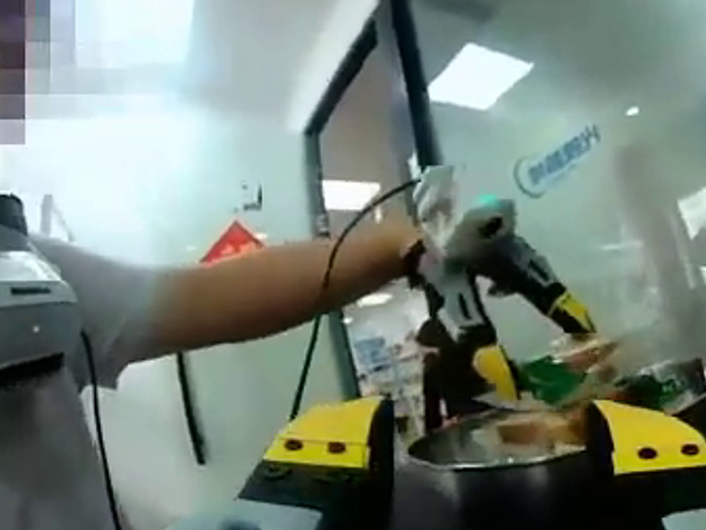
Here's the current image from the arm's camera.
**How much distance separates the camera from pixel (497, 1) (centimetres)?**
90.1 cm

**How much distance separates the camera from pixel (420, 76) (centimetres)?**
124.9 cm

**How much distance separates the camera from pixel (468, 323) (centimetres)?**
36.0 cm

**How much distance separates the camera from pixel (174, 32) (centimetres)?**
170.2 cm

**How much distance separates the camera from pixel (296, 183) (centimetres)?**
212.7 cm

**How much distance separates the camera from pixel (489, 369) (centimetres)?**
34.6 cm

